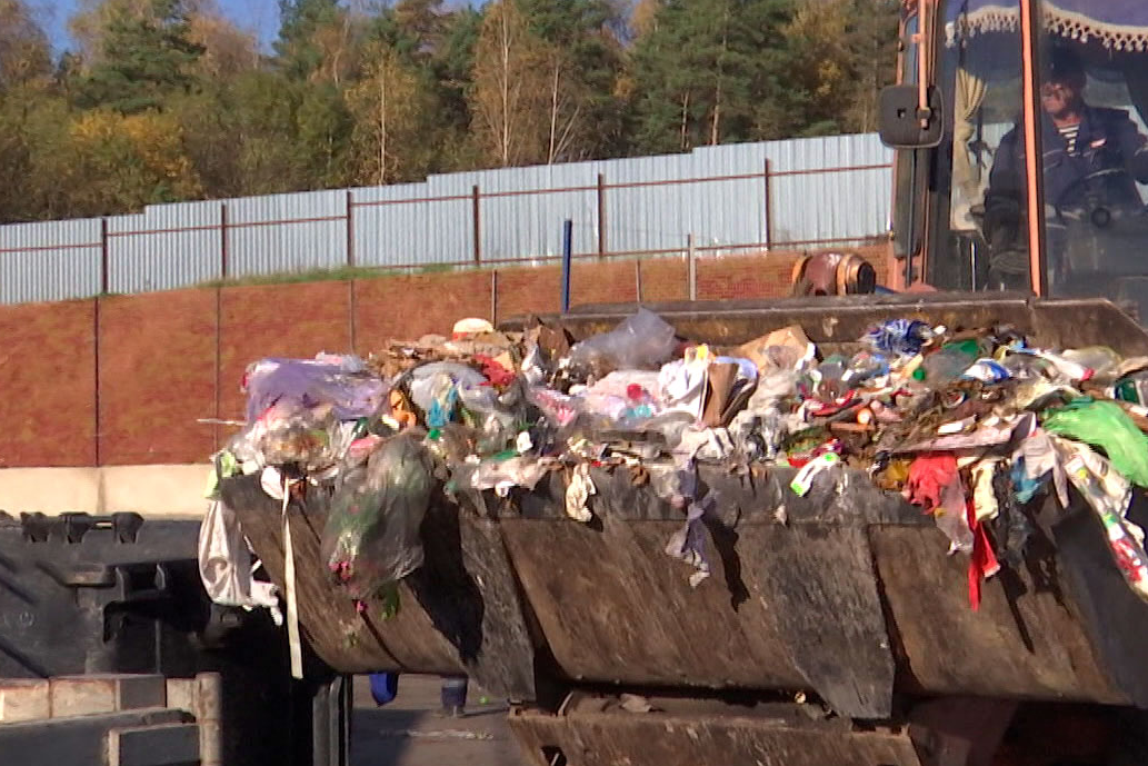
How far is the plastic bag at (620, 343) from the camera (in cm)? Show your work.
Opposite edges: (576, 365), (663, 318)
True span ≈ 26.0 cm
Span in the image = √((663 - 576)² + (365 - 318)²) = 99 px
Focal length ≈ 2200 px
Distance from the camera = focal length · true span / span in the image = 2200 · 26.0 / 99 = 577.8 cm
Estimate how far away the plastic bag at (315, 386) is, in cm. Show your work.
Opposite edges: (244, 386), (387, 386)
True span ≈ 36.8 cm
Span in the image = 387 - 244 = 143 px
Distance from the camera = focal length · true span / span in the image = 2200 · 36.8 / 143 = 566.2 cm
